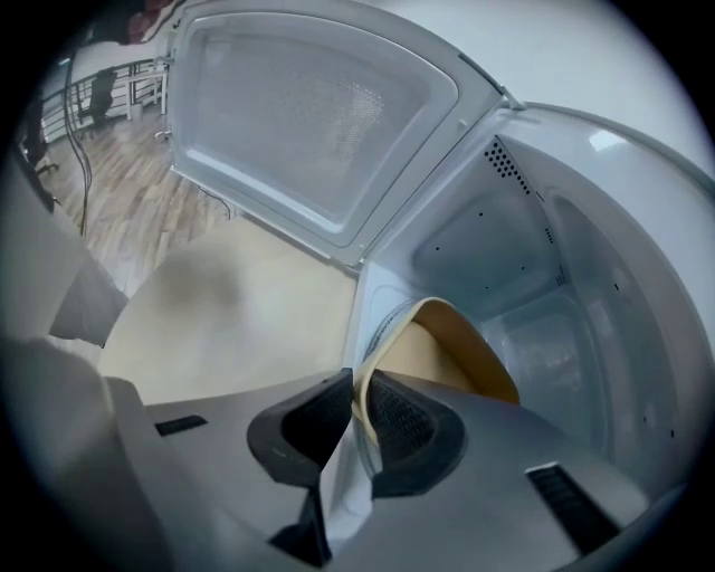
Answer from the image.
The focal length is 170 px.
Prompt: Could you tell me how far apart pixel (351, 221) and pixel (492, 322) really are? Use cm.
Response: 31.2 centimeters

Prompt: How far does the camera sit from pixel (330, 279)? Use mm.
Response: 226 millimeters

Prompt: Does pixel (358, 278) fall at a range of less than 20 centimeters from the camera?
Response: No

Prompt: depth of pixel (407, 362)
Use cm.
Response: 14.4 centimeters

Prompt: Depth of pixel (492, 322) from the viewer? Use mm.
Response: 273 millimeters

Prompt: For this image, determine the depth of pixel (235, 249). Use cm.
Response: 18.1 centimeters

